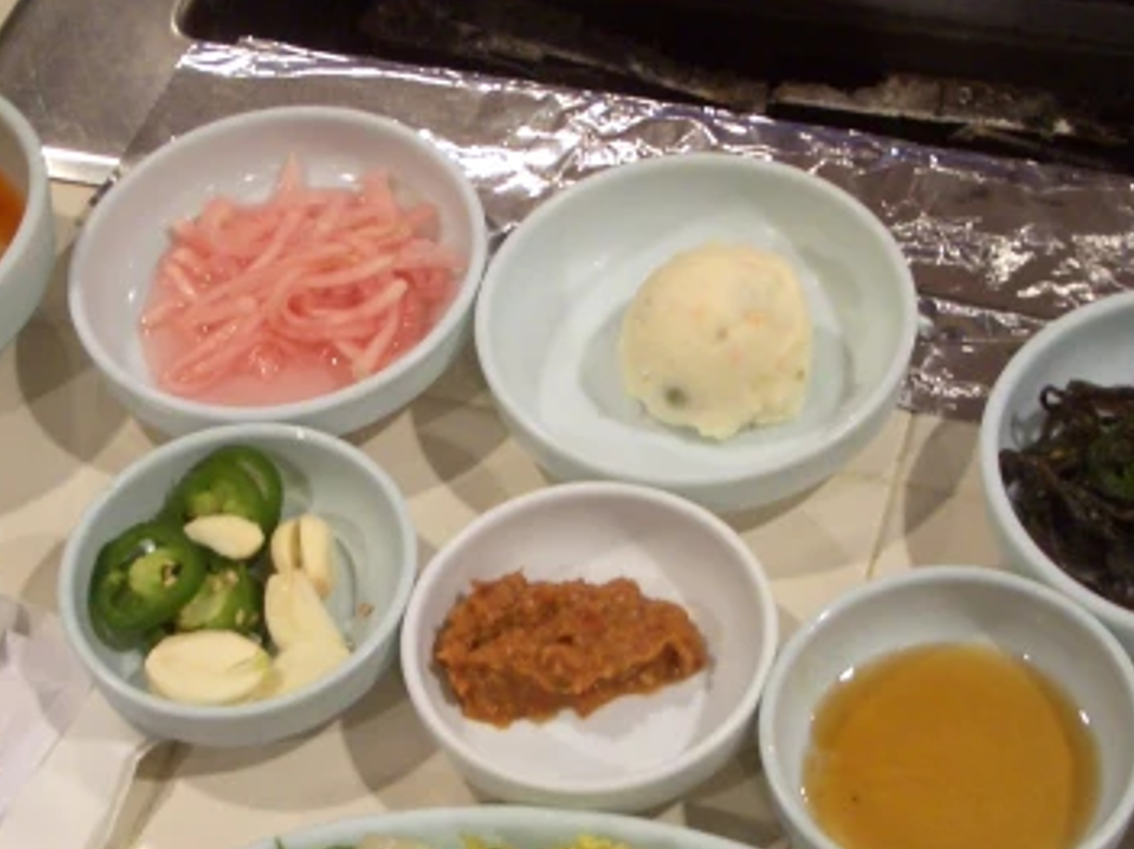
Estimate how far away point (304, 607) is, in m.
0.512
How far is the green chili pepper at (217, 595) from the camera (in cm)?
51.6
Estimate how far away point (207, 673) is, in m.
0.501
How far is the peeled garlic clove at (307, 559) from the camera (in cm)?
52.6
